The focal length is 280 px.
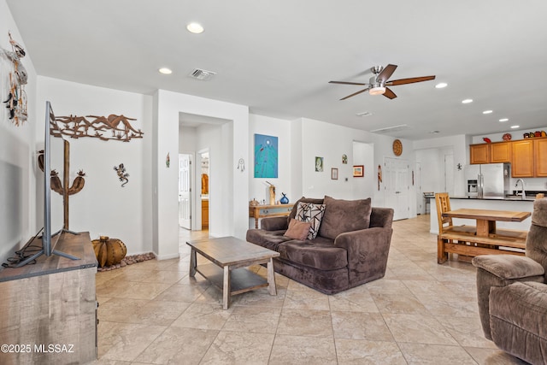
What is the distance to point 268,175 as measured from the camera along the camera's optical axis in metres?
5.93

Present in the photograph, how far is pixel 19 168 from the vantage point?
262 centimetres

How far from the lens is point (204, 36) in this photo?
2.69 meters

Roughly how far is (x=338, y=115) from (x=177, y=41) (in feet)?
12.4

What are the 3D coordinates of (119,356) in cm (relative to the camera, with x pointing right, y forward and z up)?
(-102, 182, -115)

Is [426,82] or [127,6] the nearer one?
[127,6]

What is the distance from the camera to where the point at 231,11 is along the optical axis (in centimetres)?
231

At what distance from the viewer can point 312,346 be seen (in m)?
1.92

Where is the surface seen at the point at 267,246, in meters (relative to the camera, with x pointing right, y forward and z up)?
(-0.07, 3.41, -0.79)

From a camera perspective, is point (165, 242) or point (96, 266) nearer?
point (96, 266)

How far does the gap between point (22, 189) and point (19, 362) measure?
1.97 m

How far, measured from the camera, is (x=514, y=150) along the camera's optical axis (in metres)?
7.14

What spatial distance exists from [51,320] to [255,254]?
1559 millimetres

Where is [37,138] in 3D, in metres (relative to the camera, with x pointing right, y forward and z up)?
(-3.05, 3.56, 0.56)

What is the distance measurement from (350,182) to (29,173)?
6.14 metres

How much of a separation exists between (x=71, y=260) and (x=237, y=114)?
3675 mm

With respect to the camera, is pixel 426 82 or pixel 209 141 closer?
pixel 426 82

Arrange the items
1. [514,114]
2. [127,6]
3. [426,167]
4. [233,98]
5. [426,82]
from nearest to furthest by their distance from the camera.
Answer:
1. [127,6]
2. [426,82]
3. [233,98]
4. [514,114]
5. [426,167]

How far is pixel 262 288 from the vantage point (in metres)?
2.94

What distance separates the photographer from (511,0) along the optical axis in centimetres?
217

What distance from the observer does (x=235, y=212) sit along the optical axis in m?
4.91

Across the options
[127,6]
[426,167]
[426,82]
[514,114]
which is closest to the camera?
[127,6]

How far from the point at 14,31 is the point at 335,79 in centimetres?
341
